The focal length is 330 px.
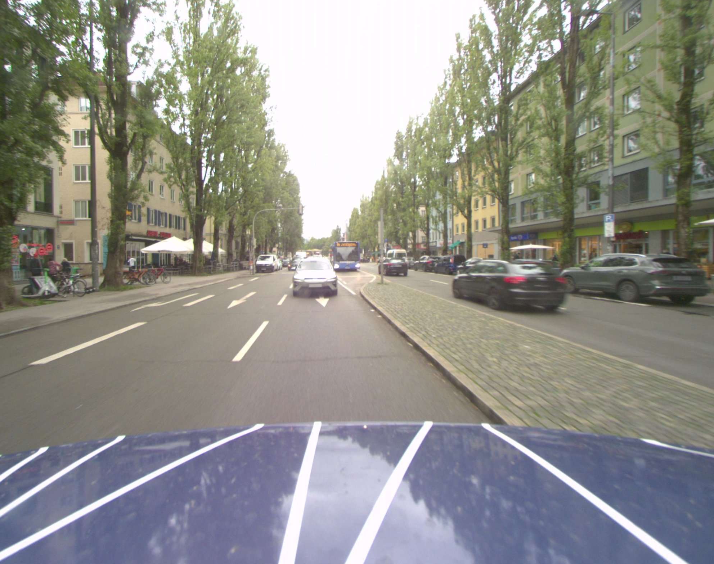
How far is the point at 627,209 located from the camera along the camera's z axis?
22793mm

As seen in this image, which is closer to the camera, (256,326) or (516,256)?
(256,326)

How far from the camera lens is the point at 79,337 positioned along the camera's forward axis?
6.81m

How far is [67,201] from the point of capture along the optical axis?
79.8ft

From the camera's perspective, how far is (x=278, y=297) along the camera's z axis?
528 inches

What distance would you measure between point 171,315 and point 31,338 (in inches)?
126

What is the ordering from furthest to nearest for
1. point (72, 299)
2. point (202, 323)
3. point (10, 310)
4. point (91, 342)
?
point (72, 299)
point (10, 310)
point (202, 323)
point (91, 342)

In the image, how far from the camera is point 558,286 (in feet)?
25.9

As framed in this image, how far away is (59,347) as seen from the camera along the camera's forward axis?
6.02 metres

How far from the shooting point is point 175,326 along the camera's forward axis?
7.89 metres

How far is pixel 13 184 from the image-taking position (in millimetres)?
9506

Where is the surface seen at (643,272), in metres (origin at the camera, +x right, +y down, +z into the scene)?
(9.01, -0.37, 11.73)

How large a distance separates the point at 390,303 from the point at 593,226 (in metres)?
24.8

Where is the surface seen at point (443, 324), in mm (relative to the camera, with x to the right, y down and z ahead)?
(1812, 906, 7577)

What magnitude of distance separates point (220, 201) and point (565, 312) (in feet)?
85.3

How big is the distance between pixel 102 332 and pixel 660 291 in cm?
1588

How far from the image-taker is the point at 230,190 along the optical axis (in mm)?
30408

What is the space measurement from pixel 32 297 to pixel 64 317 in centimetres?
451

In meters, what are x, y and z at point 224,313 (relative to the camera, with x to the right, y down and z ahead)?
(-4.09, 0.95, 9.67)

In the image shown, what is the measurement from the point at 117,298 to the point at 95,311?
3086mm

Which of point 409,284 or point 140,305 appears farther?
point 409,284

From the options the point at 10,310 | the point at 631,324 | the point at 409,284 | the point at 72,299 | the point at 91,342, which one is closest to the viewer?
the point at 91,342

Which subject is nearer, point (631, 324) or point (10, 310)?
point (631, 324)
